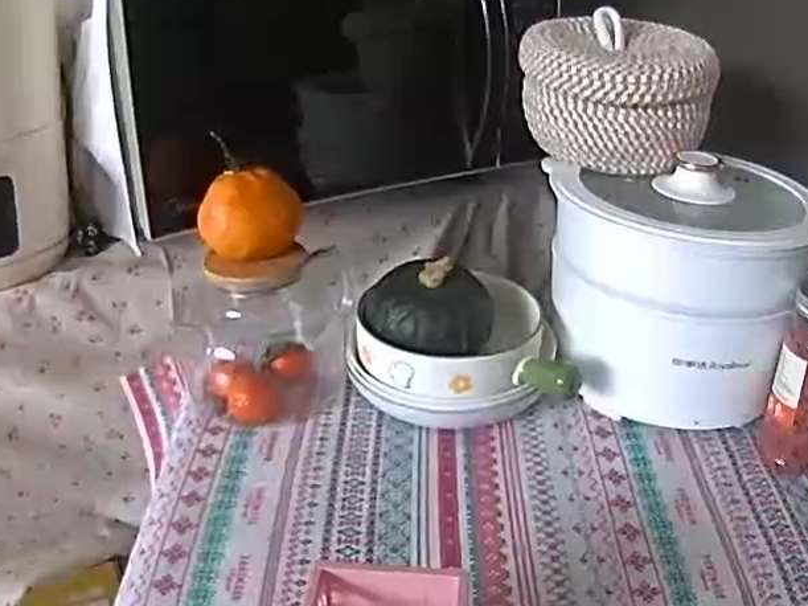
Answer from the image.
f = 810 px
Depth to the green squash, please.
0.634 meters
To pick up the green squash, how wide is it across?
0.108 meters
